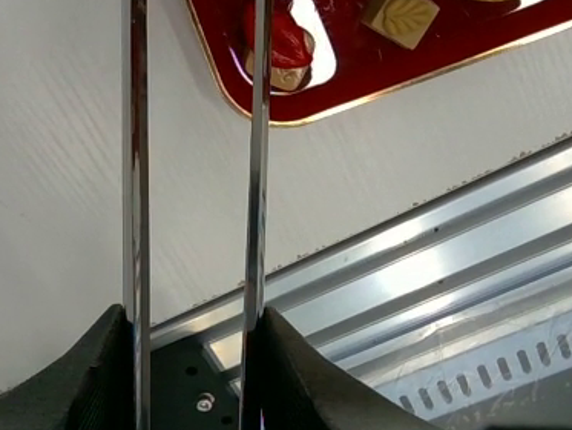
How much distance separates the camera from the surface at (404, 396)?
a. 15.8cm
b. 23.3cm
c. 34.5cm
c. 34.5cm
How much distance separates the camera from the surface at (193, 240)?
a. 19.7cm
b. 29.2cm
b. 29.2cm
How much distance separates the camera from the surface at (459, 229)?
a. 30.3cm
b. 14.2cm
a. 30.3cm
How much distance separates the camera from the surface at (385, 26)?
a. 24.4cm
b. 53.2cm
a. 24.4cm
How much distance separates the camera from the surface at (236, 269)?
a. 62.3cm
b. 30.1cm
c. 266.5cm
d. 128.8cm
b. 30.1cm
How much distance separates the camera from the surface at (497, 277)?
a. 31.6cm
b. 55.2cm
a. 31.6cm
